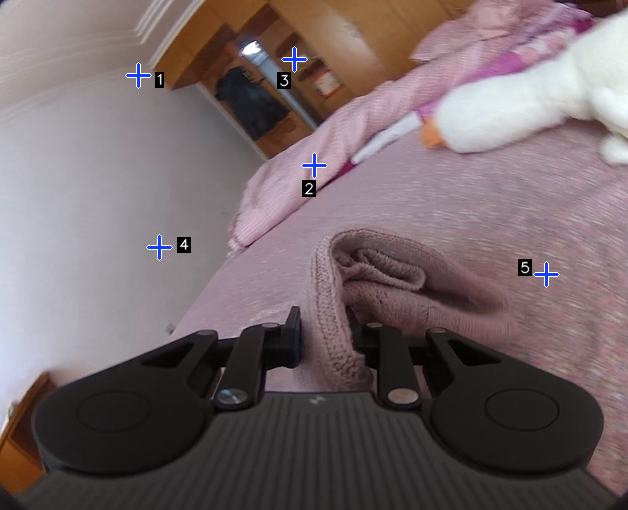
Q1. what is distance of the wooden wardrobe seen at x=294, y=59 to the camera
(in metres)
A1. 2.78 metres.

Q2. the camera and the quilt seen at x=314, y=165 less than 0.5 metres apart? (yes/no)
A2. No.

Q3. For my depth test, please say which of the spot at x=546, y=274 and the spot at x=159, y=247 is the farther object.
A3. The spot at x=159, y=247.

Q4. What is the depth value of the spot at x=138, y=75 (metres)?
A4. 2.38 metres.

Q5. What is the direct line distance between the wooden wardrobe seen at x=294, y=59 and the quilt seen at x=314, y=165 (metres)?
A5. 2.49 metres.

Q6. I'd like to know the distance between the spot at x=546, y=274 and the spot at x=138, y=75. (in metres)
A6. 3.65 metres.

